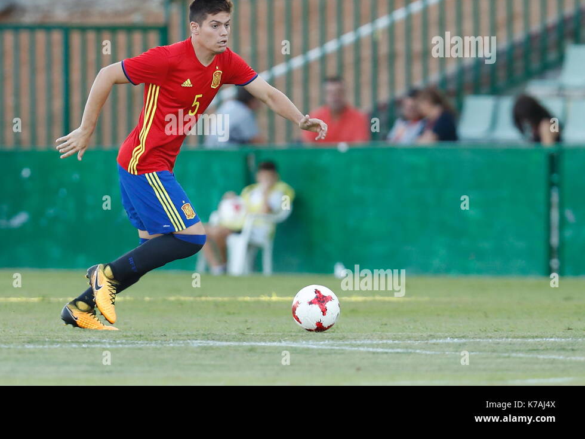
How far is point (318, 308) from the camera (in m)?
8.398
